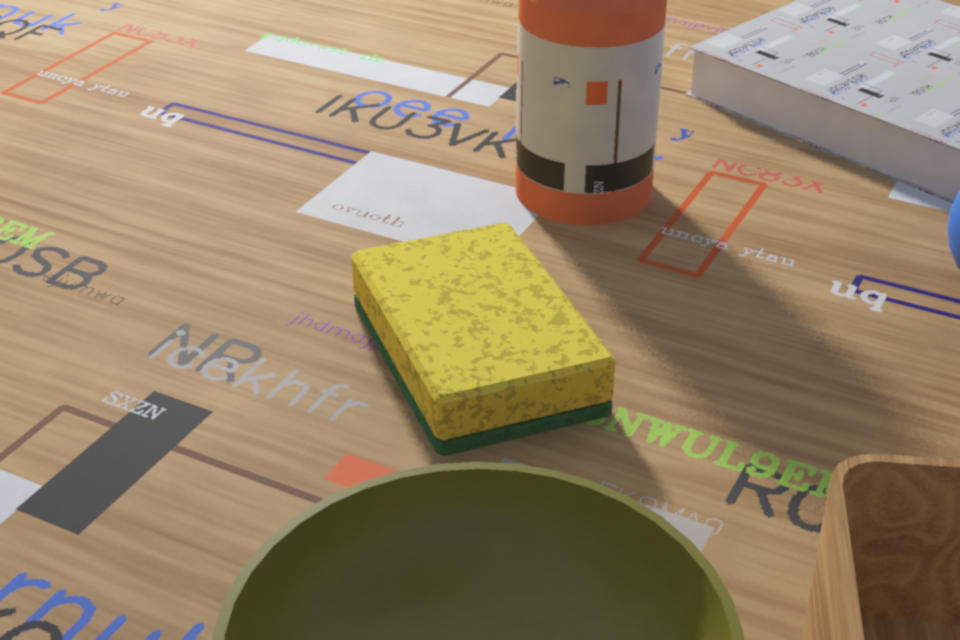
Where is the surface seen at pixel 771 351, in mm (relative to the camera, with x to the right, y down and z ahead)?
(107, 12, 521)

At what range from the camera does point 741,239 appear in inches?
23.10

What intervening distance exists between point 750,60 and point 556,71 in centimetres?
15.0

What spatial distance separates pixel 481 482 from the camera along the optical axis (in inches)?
16.07

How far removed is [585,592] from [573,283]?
0.182 metres

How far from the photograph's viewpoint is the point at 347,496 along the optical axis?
39.7 centimetres

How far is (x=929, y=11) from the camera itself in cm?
72.2

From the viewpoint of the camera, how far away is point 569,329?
48.9 centimetres

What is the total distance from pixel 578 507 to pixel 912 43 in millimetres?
386

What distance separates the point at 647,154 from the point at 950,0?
1.009ft

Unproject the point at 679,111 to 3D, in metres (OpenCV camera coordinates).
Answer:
(0.096, -0.100, 0.685)

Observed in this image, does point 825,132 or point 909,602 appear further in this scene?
point 825,132

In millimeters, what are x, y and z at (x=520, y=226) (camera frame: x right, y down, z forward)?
(17, -39, 595)

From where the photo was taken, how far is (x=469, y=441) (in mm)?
471

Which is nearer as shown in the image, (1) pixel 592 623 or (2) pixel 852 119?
(1) pixel 592 623

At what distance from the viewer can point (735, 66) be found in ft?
2.203

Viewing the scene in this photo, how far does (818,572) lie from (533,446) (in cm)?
12.4

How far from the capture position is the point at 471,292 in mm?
508

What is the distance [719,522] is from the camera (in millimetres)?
445

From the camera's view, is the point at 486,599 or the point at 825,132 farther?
the point at 825,132

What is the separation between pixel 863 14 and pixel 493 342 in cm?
34.3
